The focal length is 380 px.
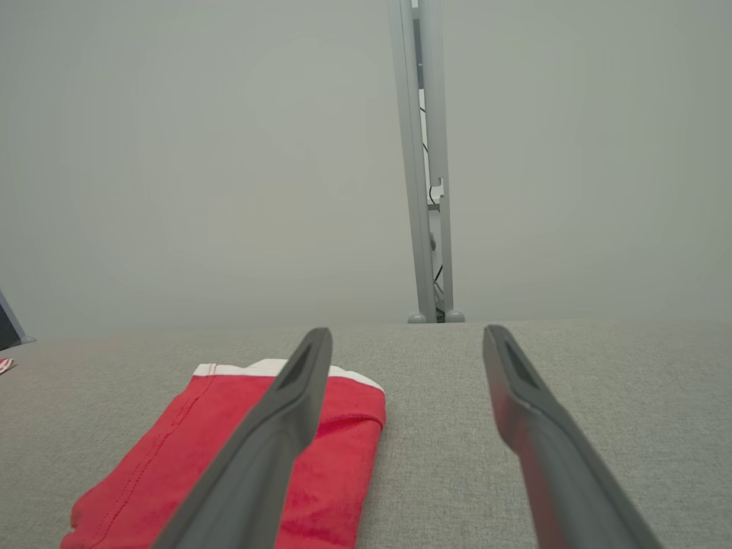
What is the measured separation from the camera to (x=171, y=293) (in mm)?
847

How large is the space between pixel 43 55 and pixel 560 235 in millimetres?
965

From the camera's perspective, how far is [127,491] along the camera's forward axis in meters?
0.21

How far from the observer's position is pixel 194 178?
744 mm

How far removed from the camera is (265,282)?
0.80m

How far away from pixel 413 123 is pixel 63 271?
0.82 metres

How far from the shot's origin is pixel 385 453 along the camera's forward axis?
25.4cm

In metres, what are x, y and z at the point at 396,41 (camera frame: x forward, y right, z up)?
(0.609, 0.047, 0.362)

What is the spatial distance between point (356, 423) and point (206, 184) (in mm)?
632

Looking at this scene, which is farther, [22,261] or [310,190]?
[22,261]

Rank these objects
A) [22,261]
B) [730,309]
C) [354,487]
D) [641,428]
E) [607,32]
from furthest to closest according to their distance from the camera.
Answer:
[22,261]
[730,309]
[607,32]
[641,428]
[354,487]

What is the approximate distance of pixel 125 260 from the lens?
2.746ft

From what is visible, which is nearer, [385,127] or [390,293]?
[385,127]

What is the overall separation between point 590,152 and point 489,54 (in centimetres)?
22.4

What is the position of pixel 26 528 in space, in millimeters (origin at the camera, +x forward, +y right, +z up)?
(245, -226, -168)

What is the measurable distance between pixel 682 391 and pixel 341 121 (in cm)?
60.3

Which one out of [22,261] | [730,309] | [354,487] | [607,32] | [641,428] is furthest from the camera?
[22,261]

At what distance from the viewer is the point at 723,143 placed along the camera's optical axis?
1.791 ft

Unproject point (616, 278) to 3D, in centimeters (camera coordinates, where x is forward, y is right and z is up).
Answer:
(65.7, 46.3, -0.6)

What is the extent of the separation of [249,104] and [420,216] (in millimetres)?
346

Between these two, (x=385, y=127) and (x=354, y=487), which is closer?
(x=354, y=487)

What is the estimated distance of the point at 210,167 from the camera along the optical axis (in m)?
0.73

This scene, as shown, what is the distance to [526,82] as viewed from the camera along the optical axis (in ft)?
1.93
